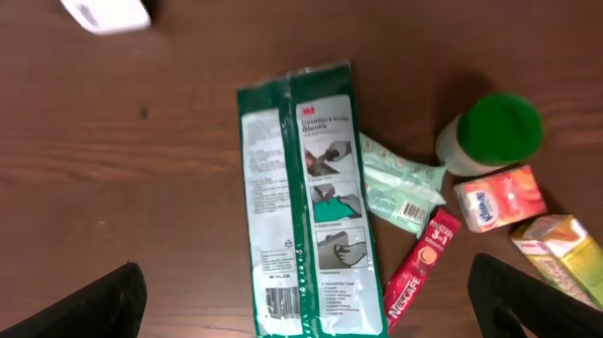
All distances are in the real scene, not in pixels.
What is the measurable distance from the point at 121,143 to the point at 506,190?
43.6 cm

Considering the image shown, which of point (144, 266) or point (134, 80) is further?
point (134, 80)

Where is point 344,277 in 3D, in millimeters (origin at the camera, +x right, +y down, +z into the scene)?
(42, 107, 316)

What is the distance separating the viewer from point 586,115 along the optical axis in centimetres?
36.9

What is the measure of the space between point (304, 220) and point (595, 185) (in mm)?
323

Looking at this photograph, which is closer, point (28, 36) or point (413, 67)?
point (413, 67)

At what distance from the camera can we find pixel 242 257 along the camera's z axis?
35.4 cm

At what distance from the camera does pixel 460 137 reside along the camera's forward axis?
304 mm

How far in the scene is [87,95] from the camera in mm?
405

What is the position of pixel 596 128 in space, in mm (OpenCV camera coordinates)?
(337, -46, 365)

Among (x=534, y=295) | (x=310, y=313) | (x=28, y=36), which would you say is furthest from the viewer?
(x=28, y=36)

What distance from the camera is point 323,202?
1.094 ft

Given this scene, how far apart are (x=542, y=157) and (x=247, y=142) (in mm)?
336

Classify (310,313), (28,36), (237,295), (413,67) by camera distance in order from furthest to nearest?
(28,36), (413,67), (237,295), (310,313)

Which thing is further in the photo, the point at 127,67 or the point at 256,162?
the point at 127,67

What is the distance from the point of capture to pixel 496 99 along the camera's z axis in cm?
29.1

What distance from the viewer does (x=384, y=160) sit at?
337 millimetres

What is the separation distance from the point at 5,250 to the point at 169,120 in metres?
0.240

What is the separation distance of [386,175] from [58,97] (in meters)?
0.418

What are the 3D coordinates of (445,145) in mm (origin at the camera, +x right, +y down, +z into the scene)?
(151, -25, 338)

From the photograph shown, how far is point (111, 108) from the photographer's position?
0.399 meters

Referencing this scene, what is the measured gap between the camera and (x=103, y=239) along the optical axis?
365 millimetres

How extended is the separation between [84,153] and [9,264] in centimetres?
14.9
